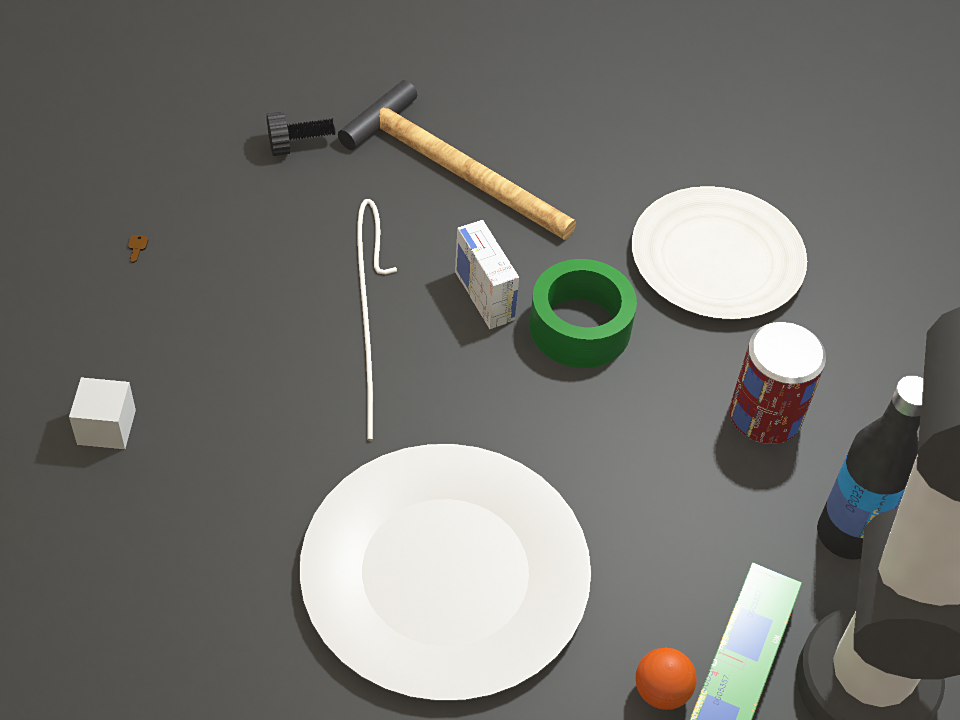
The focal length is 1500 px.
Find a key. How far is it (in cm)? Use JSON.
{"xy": [137, 246], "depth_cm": 161.2}
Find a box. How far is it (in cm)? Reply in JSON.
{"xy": [486, 274], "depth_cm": 152.2}
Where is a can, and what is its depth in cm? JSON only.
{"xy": [777, 382], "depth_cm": 141.6}
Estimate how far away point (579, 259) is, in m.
1.57
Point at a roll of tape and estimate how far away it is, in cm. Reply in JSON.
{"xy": [590, 288], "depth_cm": 158.4}
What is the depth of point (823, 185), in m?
1.72
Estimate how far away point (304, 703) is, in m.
1.31
